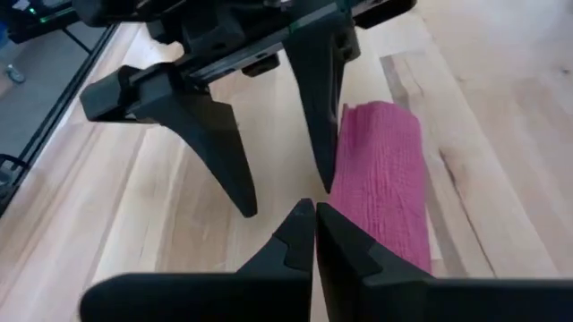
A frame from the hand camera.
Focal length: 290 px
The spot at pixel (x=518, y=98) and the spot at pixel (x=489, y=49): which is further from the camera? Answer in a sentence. My answer is the spot at pixel (x=489, y=49).
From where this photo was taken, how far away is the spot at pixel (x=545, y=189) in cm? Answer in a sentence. The spot at pixel (x=545, y=189) sits about 14.5 cm away.
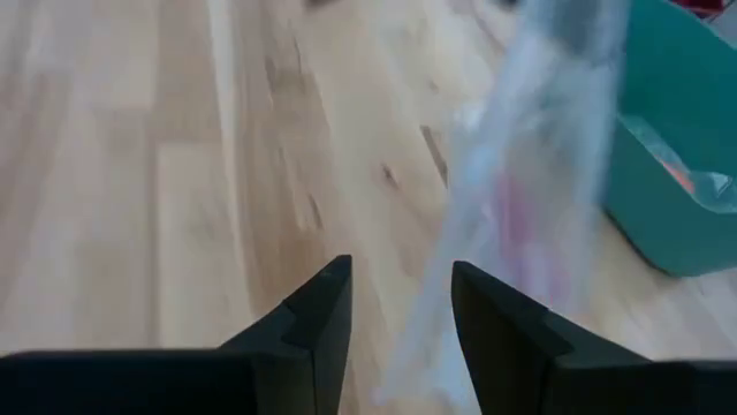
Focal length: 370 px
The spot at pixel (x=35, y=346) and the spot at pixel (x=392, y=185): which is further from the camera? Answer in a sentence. My answer is the spot at pixel (x=392, y=185).
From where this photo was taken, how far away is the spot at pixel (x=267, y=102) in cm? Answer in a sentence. The spot at pixel (x=267, y=102) sits about 31.7 cm away.
